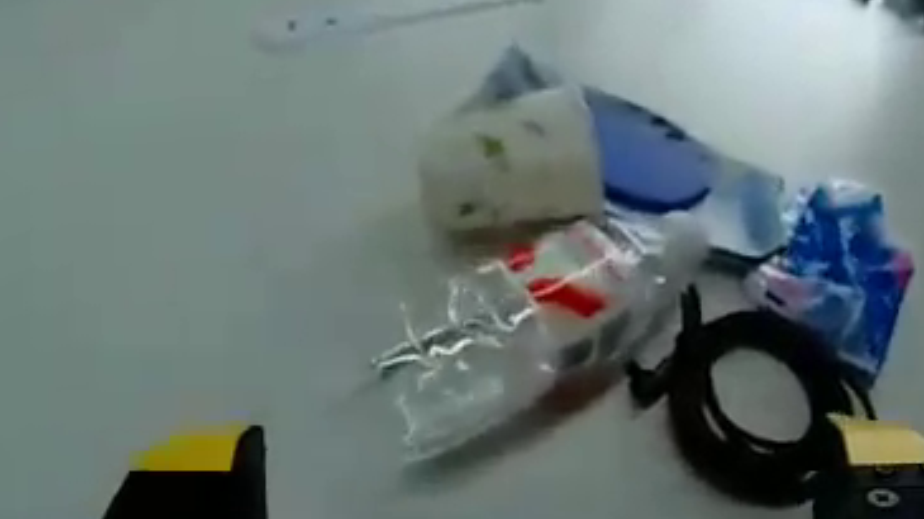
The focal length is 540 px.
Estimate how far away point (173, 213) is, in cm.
24.7
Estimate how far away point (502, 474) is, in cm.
19.4
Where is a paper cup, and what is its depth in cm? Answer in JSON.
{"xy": [510, 163], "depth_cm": 24.0}
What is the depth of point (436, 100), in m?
0.361
